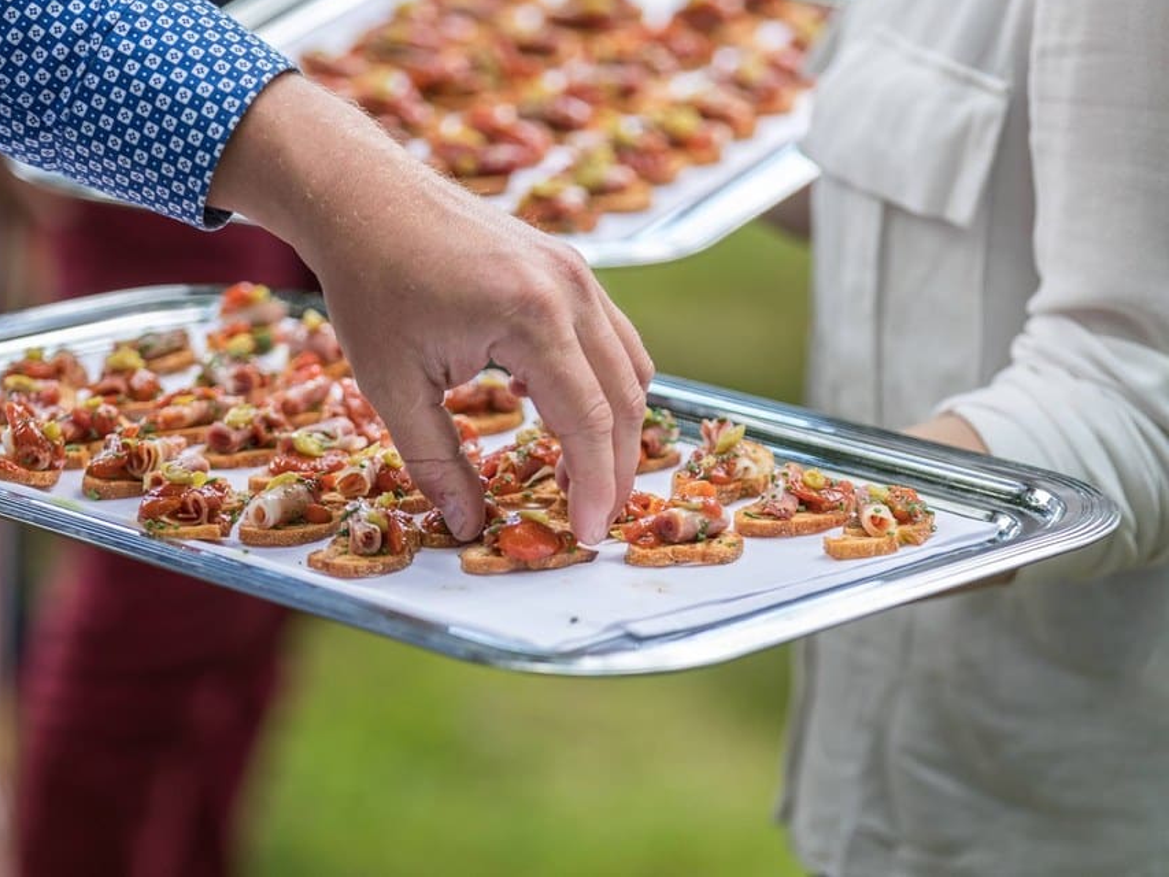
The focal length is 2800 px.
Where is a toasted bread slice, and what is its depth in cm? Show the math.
Pixel: (507, 565)
Endpoints: (462, 562), (596, 557)
Apparent size = √((596 − 462)² + (562 − 557)²) = 134 px
True size ≈ 5.3 cm
Depth = focal length × true size / apparent size = 2800 × 5.3 / 134 = 110.7 cm
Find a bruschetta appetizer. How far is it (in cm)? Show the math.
Pixel: (683, 535)
Endpoints: (624, 540), (739, 535)
Apparent size = √((739 − 624)² + (540 − 535)²) = 115 px
True size ≈ 4.7 cm
Depth = focal length × true size / apparent size = 2800 × 4.7 / 115 = 114.4 cm
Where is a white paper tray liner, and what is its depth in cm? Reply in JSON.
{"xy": [440, 572], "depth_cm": 111.1}
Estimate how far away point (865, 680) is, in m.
1.384
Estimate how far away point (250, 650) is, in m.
2.020
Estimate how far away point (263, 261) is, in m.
2.027
